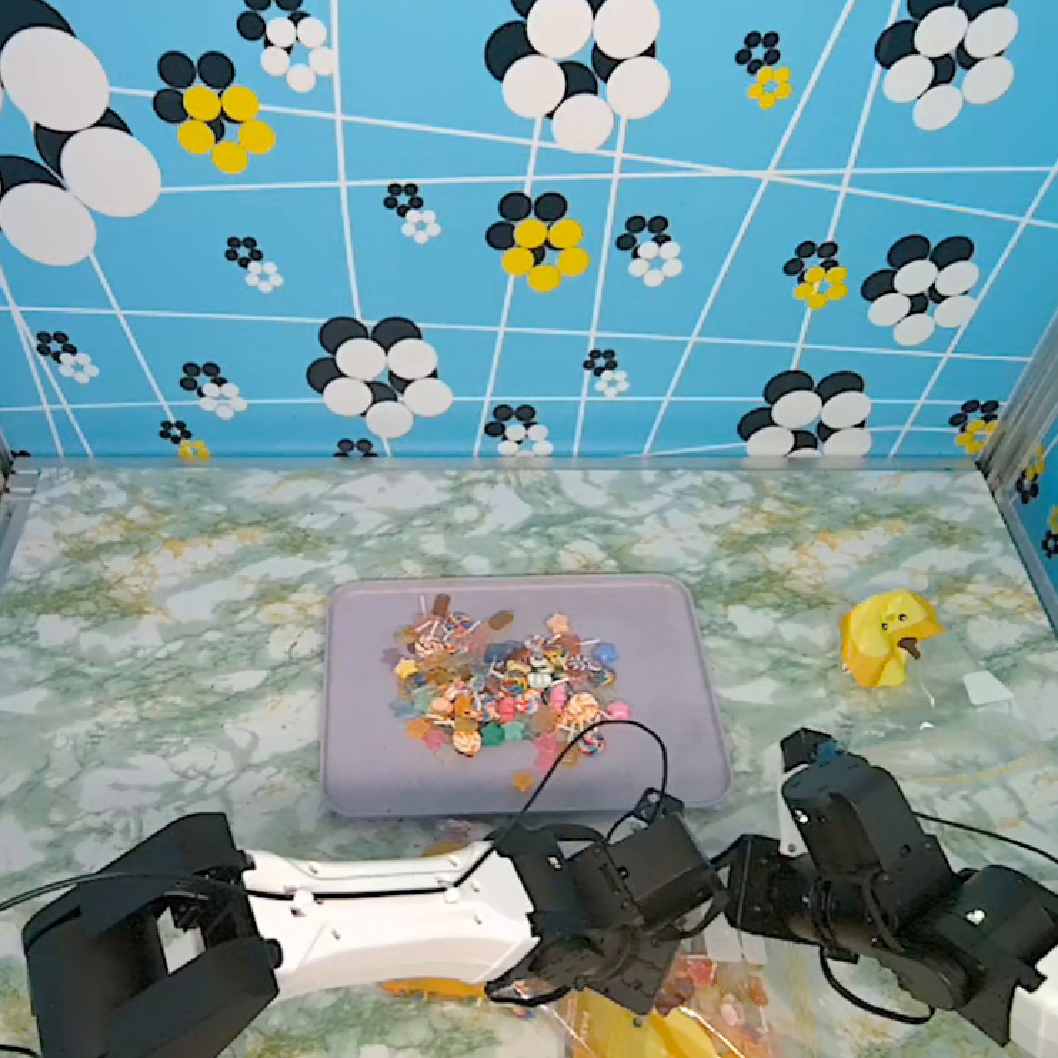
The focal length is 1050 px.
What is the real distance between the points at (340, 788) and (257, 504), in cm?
37.1
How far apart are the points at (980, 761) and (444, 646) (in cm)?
51.6
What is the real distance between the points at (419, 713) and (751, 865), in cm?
37.2
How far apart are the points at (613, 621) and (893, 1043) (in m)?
0.442
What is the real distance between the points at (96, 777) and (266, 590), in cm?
25.9
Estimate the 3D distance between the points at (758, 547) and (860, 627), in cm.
16.1
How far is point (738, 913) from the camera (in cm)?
72.1
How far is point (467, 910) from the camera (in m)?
0.560
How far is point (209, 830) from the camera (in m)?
0.490
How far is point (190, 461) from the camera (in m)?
1.277
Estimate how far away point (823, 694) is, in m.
1.036
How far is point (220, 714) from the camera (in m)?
1.022
